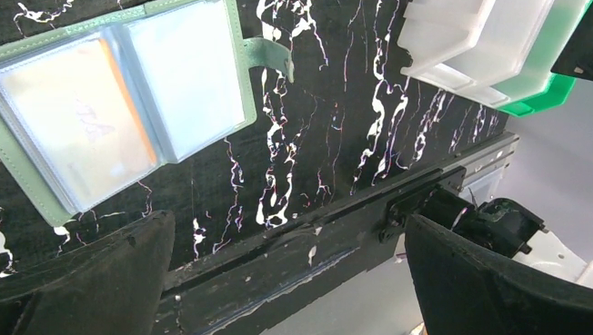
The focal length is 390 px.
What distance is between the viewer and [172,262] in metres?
0.32

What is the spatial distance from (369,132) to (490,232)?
0.21m

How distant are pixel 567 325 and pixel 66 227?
26.9 centimetres

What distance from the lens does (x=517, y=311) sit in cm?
7.6

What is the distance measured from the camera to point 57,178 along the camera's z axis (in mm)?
219

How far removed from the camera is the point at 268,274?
1.380ft

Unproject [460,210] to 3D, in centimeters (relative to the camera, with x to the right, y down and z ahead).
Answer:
(22.5, 5.9, 53.7)

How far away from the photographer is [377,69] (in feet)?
1.28

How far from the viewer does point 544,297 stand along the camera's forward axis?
70 mm

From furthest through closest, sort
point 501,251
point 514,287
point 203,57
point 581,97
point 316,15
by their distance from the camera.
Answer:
point 581,97, point 501,251, point 316,15, point 203,57, point 514,287

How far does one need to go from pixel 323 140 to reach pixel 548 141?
1.757ft

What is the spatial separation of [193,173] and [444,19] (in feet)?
0.83

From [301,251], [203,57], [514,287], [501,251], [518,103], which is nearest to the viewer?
[514,287]

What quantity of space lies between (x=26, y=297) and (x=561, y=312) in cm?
9.2

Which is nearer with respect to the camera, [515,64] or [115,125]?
[115,125]

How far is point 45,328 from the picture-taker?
7.3 cm

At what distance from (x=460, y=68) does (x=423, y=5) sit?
0.10m

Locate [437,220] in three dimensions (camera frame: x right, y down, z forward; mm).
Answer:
(197, 74, 552)

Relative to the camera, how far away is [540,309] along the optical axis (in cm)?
6.9

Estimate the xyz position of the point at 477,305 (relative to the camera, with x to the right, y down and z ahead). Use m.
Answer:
(0.043, 0.033, 0.092)

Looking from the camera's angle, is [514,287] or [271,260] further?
[271,260]

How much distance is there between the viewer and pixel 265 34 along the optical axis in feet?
0.94

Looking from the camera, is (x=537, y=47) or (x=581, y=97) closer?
(x=537, y=47)
